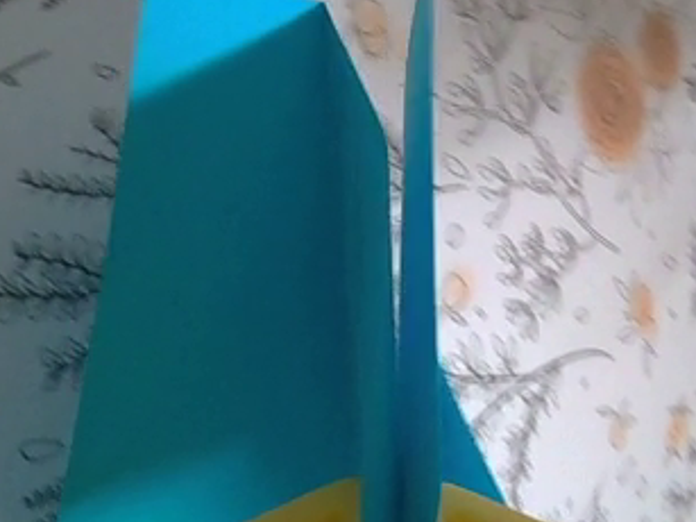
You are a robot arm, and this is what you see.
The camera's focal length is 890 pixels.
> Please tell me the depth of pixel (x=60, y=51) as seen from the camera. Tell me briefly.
14.9 cm or so.
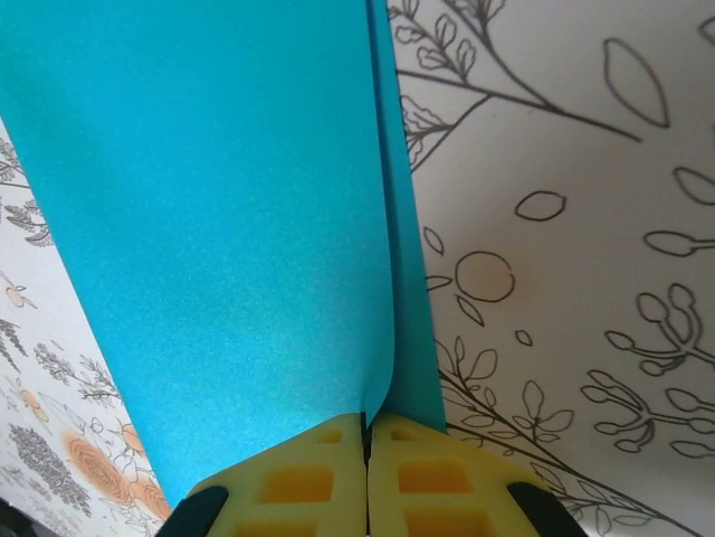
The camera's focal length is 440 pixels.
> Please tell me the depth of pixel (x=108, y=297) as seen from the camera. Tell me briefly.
11.4 cm or so.
